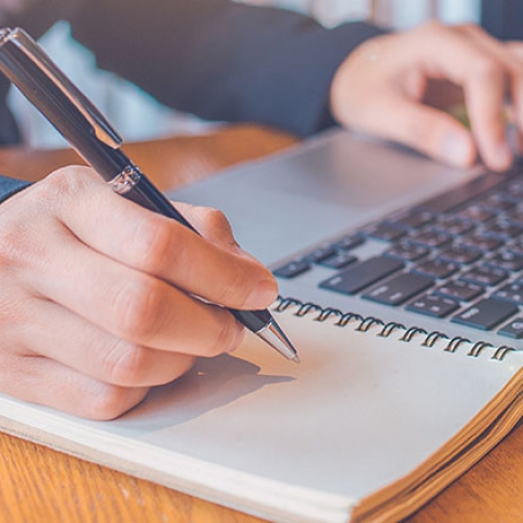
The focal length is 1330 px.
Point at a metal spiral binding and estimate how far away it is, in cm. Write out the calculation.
Location: (387, 327)
Endpoints: (276, 303), (511, 351)
Size in the image = sqrt((511 - 276)^2 + (351 - 303)^2) = 240 px
Real size: about 8.6 cm
Depth = focal length * real size / size in the image = 1330 * 8.6 / 240 = 47.7 cm
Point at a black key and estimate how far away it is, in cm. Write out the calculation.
Location: (362, 275)
Endpoints: (323, 288), (400, 262)
Size in the image = sqrt((400 - 323)^2 + (288 - 262)^2) = 81 px
Real size: about 3.2 cm
Depth = focal length * real size / size in the image = 1330 * 3.2 / 81 = 52.5 cm
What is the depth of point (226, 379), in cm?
45.0
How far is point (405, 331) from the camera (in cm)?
47.0
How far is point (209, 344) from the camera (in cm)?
43.1
